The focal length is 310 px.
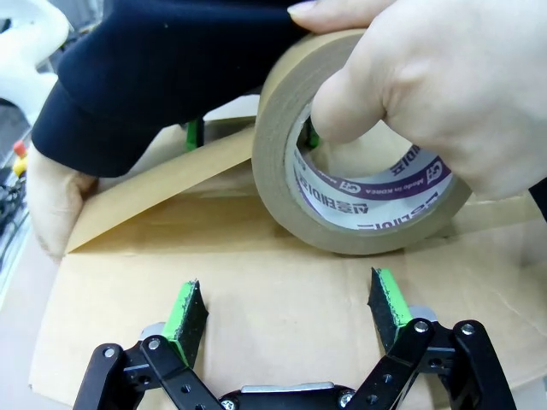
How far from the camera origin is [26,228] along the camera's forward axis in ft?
1.73

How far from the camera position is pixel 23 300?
10.92 inches

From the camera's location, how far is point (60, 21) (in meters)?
0.50

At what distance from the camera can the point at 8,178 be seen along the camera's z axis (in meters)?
0.65

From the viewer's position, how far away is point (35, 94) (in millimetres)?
458

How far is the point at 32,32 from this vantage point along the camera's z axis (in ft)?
1.32

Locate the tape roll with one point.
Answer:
(359, 201)

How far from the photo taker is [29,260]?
12.50 inches

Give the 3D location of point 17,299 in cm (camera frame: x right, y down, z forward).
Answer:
(-31.3, 10.8, 27.8)

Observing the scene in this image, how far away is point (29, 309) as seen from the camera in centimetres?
26.9

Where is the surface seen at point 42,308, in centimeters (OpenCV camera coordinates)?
(-25.9, 10.9, 26.9)
